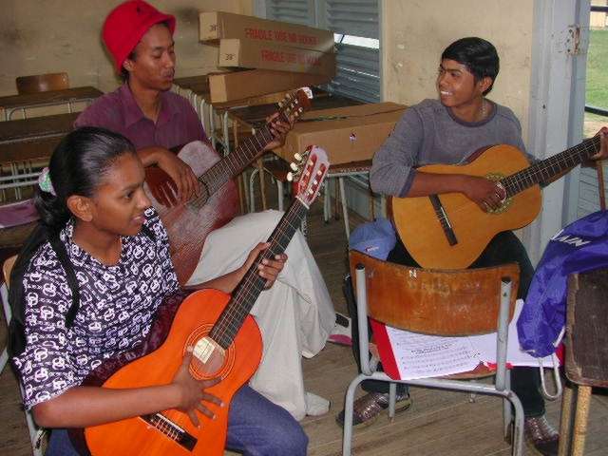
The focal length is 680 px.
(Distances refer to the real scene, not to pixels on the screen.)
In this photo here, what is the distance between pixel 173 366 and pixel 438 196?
4.00 ft

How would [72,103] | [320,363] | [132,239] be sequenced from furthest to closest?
1. [72,103]
2. [320,363]
3. [132,239]

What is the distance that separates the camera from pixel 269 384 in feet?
7.86

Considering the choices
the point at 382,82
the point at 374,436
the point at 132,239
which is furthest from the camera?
the point at 382,82

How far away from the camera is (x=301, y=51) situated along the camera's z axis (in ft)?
14.0

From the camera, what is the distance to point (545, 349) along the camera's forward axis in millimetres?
1852

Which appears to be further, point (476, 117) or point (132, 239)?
point (476, 117)

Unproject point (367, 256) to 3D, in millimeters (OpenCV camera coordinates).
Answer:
(166, 76, 1795)

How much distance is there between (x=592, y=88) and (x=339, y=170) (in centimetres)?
745

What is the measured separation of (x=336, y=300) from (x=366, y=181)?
1211 millimetres

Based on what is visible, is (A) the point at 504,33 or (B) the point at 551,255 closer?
(B) the point at 551,255

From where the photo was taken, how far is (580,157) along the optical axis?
7.92ft

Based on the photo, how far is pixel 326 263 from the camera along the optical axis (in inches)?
155

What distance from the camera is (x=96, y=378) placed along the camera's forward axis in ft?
5.34

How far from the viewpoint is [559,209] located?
291 centimetres

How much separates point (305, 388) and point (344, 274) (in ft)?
3.59

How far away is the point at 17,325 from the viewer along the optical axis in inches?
59.1

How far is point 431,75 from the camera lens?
133 inches

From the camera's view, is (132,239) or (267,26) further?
(267,26)

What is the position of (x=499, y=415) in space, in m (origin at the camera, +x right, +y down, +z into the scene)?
(0.71, 0.68, 2.48)

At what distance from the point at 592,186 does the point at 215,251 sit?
2.56 metres

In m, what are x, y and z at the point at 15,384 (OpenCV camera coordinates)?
(-1.23, 0.67, 2.91)

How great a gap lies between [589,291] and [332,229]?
280 cm
